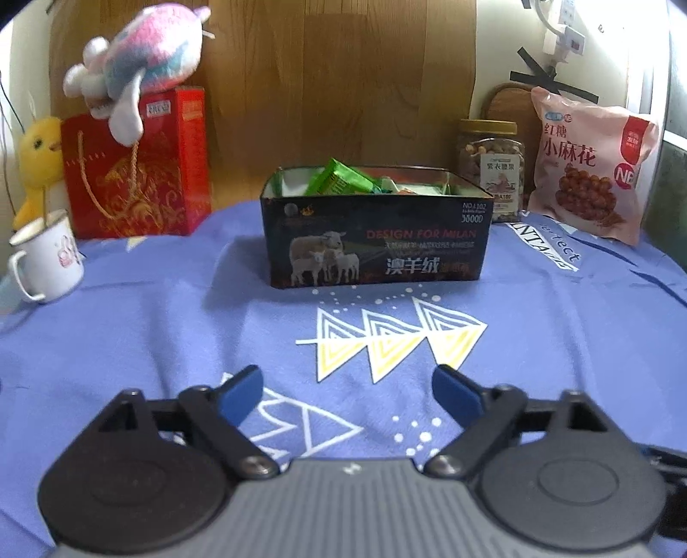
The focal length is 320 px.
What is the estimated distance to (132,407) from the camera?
0.074 metres

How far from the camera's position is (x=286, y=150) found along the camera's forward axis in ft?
1.498

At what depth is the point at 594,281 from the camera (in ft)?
0.970

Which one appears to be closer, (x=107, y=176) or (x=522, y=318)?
(x=522, y=318)

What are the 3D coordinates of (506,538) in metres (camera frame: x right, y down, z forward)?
(0.026, 0.040, 0.037)

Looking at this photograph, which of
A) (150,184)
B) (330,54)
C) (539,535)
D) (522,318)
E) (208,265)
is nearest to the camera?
(539,535)

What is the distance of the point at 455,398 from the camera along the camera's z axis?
0.377ft

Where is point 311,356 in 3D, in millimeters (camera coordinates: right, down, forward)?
(-27, 43, 218)

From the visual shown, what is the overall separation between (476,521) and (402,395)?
6.03 inches

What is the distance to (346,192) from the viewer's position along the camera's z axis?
32.4 centimetres

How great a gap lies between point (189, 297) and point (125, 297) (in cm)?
7.9

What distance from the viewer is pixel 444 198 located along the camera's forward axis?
0.822 ft

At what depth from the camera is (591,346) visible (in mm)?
215

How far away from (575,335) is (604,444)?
218mm

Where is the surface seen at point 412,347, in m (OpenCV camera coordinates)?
(0.044, 0.038, 0.228)

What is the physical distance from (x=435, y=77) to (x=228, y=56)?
0.317 m

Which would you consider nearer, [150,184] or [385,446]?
[385,446]

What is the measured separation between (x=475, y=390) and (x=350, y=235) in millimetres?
183

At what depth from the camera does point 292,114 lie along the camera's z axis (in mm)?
423

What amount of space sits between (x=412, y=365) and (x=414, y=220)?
0.120m

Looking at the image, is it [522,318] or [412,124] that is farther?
[412,124]

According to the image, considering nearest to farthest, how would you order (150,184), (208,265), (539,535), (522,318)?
(539,535) → (522,318) → (208,265) → (150,184)

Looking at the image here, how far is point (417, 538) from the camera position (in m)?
0.040
